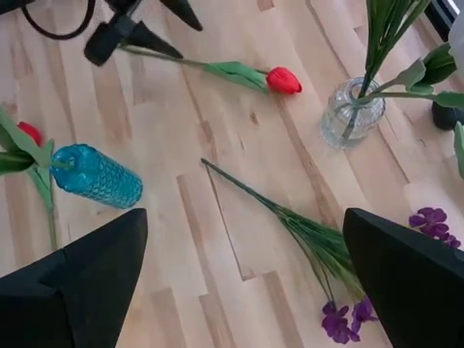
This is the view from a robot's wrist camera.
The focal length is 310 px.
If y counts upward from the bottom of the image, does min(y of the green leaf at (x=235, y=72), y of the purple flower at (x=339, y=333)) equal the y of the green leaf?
no
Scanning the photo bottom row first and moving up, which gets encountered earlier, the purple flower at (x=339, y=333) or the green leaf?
the purple flower
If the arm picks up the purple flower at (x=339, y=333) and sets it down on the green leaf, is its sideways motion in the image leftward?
yes
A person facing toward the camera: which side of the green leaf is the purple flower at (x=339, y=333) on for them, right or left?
left
